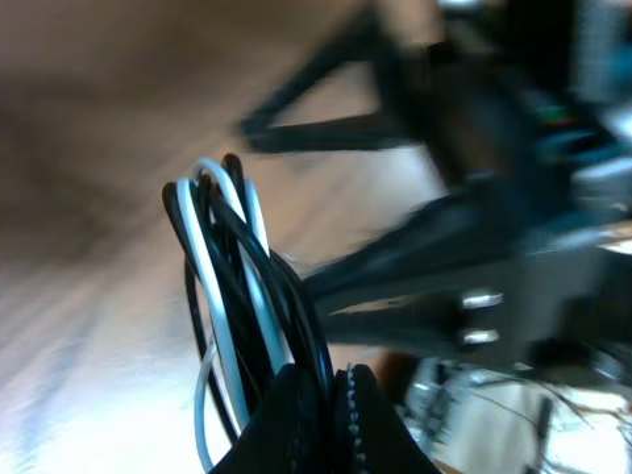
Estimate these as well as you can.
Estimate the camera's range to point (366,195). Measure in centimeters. 34.9
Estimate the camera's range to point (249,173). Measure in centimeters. 28.0
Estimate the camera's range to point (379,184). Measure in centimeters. 36.2
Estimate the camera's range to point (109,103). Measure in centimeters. 22.8
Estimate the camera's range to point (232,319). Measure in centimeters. 10.5
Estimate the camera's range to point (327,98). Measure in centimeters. 33.2
